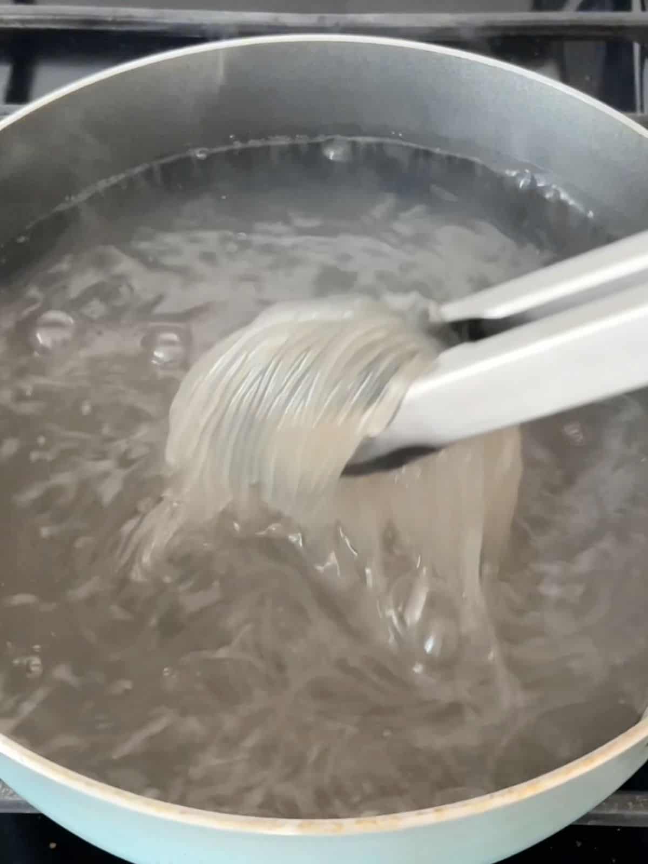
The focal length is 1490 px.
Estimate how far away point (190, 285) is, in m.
0.480
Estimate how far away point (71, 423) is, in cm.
44.3
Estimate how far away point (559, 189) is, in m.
0.499
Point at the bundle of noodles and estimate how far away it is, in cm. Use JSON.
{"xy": [300, 458], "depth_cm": 39.9}
